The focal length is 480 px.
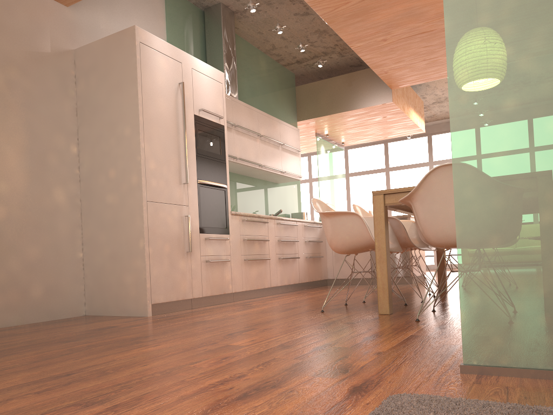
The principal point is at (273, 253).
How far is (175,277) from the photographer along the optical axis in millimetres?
3979

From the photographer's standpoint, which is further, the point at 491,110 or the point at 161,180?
the point at 161,180

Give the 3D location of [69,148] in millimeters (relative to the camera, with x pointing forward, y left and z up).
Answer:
(3994, 1701, 883)

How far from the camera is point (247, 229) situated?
4.97 meters

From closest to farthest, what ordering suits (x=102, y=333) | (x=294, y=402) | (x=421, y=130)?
(x=294, y=402), (x=102, y=333), (x=421, y=130)

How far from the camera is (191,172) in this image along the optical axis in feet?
13.9

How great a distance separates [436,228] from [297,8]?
4171 mm

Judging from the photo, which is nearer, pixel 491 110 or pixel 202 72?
pixel 491 110

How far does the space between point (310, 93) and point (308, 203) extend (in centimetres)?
508

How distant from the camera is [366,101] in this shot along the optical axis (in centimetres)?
715

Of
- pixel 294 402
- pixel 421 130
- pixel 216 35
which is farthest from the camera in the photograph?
pixel 421 130

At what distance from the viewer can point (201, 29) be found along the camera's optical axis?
5.63m

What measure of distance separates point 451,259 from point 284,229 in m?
6.41

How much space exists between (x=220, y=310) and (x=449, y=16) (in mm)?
2872

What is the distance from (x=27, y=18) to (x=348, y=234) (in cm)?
300

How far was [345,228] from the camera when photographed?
3.34 m

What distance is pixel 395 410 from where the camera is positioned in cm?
111

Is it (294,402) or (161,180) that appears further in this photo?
(161,180)

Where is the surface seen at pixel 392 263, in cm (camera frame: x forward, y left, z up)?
(625, -157, -13)

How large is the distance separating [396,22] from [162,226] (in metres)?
3.25

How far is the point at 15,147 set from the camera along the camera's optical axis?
3.58m

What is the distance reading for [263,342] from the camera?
2256 millimetres

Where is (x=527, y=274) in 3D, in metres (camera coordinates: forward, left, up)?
(1.42, -0.76, -0.06)
